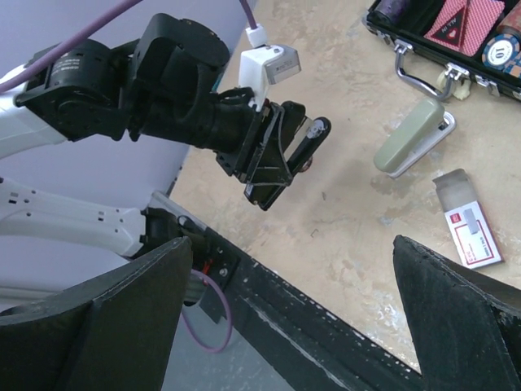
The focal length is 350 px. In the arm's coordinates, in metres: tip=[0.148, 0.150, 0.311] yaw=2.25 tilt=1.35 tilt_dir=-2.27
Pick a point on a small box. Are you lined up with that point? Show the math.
Small box: pixel (475, 242)
Spot straight below the gripper: (482, 329)
Gap right in the image ≈ 0.016 m
Gap up in the image ≈ 0.083 m
Image right, in the arm's axes = (cos(yaw), sin(yaw)) = (cos(2.25), sin(2.25)) = (-0.628, 0.778)
Image up, in the arm's axes = (-sin(yaw), cos(yaw)) = (-0.778, -0.628)
Move = gap right · image right + gap up · image up = 0.016 · (-0.628, 0.778) + 0.083 · (-0.778, -0.628) = (-0.075, -0.040) m
New position = tip + move = (0.148, 0.150) + (-0.075, -0.040) = (0.073, 0.110) m
Length of the move = √((-0.075)² + (-0.040)²) = 0.085 m
Lined up (within 0.02 m)? 0.085 ≥ 0.02, so no
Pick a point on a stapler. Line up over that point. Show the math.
Stapler: pixel (429, 122)
Spot straight below the gripper: (482, 329)
Gap right in the image ≈ 0.007 m, ignoring height (the point only appears left of the landing spot because of the viewpoint)
Gap up in the image ≈ 0.220 m
Image right, in the arm's axes = (cos(yaw), sin(yaw)) = (cos(2.25), sin(2.25)) = (-0.628, 0.778)
Image up, in the arm's axes = (-sin(yaw), cos(yaw)) = (-0.778, -0.628)
Move = gap right · image right + gap up · image up = 0.007 · (-0.628, 0.778) + 0.220 · (-0.778, -0.628) = (-0.176, -0.133) m
New position = tip + move = (0.148, 0.150) + (-0.176, -0.133) = (-0.028, 0.017) m
Length of the move = √((-0.176)² + (-0.133)²) = 0.221 m
Lined up to begin with (within 0.02 m)? 0.221 ≥ 0.02, so no
